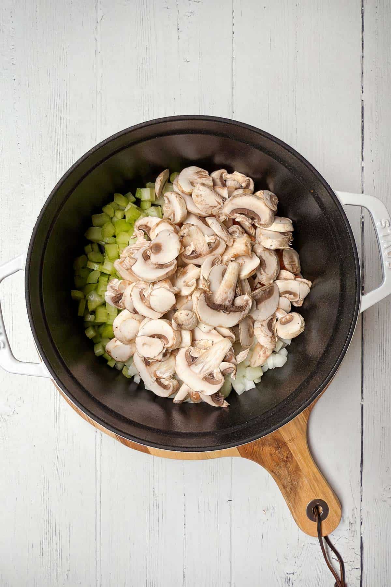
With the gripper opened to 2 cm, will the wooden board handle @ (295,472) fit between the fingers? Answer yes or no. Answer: No
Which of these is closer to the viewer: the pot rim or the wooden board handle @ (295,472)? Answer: The pot rim
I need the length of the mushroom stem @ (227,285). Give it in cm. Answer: 3.5 cm
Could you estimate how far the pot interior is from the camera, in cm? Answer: 45.4 cm
